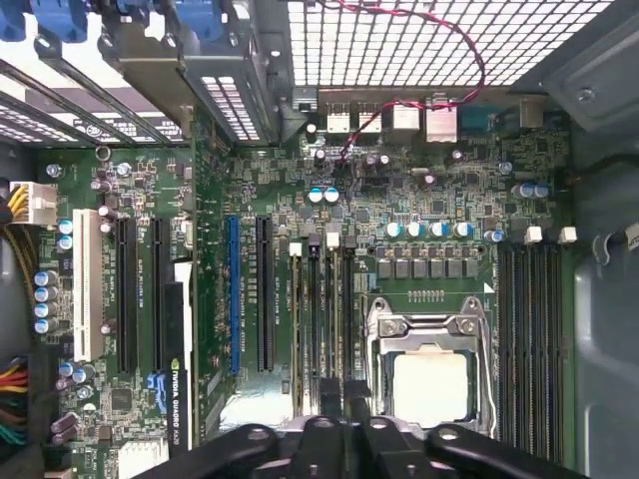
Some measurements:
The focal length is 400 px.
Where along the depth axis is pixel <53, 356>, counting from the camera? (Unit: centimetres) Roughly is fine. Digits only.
23
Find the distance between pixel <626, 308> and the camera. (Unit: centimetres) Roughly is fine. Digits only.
21
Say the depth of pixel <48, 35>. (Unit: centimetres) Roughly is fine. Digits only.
12
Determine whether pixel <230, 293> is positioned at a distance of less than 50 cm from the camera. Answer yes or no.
Yes
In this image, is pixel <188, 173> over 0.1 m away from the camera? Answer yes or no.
Yes
